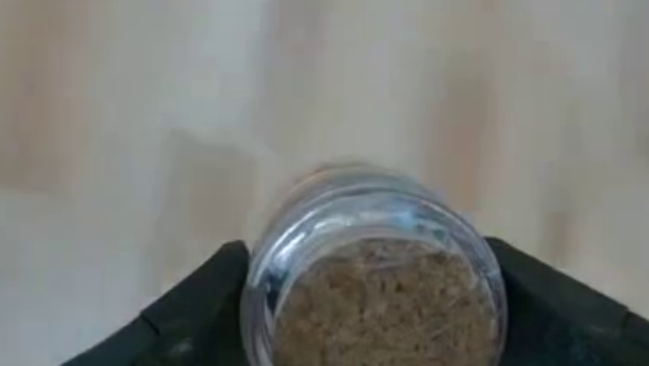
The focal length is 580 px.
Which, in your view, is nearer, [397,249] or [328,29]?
[397,249]

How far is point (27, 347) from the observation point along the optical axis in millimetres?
208

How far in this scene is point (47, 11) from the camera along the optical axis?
0.21 m

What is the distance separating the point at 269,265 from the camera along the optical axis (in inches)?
3.30

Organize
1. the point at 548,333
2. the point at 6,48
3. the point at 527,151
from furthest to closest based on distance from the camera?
1. the point at 527,151
2. the point at 6,48
3. the point at 548,333

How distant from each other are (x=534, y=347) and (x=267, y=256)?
3.9cm

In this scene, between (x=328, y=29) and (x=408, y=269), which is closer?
(x=408, y=269)

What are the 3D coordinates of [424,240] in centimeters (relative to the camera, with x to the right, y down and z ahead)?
(1.4, 0.8, 8.0)

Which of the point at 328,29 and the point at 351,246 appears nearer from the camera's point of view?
the point at 351,246

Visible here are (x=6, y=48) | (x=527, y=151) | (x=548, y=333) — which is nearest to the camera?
(x=548, y=333)

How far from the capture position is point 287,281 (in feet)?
0.26

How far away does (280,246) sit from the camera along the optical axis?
0.09m

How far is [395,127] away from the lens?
23.7cm

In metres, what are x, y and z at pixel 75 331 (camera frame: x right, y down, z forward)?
(-0.092, 0.055, 0.211)

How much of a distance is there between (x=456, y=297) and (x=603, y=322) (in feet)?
0.06

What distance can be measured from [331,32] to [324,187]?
0.488ft

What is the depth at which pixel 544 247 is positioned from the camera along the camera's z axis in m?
0.25

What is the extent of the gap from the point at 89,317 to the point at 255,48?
0.12 meters

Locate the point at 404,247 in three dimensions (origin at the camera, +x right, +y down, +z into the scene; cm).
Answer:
(1.1, 0.9, 7.9)

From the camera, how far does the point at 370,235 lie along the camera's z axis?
80mm

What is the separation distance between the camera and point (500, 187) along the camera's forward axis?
24.7 centimetres

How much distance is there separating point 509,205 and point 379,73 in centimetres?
7.9
